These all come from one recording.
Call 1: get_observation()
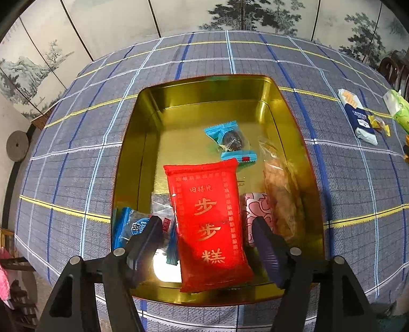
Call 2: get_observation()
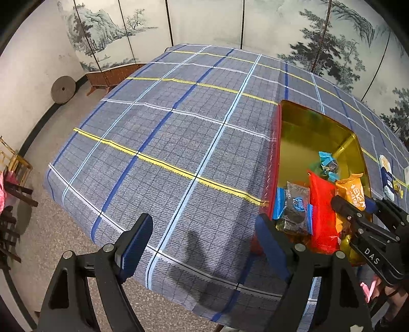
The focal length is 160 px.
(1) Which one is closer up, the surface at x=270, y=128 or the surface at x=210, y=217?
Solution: surface at x=210, y=217
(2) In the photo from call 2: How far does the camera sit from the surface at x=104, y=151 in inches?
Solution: 9.5
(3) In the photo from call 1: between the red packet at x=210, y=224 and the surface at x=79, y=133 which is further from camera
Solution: surface at x=79, y=133
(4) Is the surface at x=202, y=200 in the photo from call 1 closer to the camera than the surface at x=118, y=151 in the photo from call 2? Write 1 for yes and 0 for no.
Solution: 1
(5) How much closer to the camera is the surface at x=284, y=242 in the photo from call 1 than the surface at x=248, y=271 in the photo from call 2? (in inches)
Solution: 3.0
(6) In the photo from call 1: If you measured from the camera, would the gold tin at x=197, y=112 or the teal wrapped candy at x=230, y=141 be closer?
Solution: teal wrapped candy
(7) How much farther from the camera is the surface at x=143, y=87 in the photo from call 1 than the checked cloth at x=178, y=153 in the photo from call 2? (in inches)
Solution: 1.9
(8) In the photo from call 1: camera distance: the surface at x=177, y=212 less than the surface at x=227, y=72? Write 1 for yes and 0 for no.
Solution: 1
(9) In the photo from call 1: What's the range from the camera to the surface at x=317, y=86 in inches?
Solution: 9.4
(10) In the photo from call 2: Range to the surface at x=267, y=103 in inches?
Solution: 11.3
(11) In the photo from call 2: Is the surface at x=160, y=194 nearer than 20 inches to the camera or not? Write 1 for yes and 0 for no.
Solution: 1
